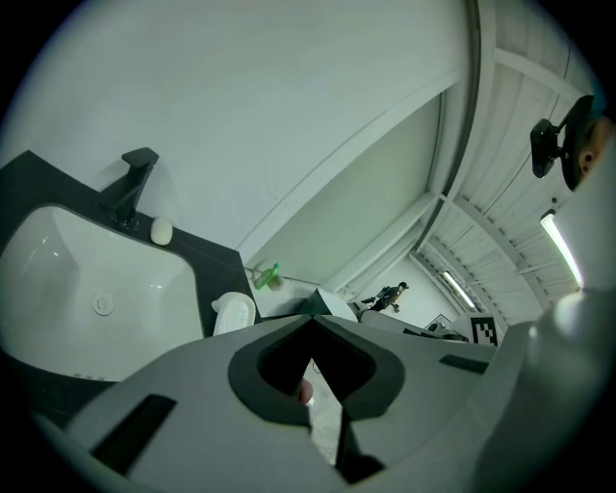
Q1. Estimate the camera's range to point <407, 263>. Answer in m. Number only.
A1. 3.91

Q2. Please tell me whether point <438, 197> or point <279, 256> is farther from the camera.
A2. point <438, 197>

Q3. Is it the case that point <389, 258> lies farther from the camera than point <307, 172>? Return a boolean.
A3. True

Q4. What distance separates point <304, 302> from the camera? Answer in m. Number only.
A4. 1.38

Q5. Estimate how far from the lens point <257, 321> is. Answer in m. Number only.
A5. 0.38

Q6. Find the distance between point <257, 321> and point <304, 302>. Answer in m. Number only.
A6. 1.07

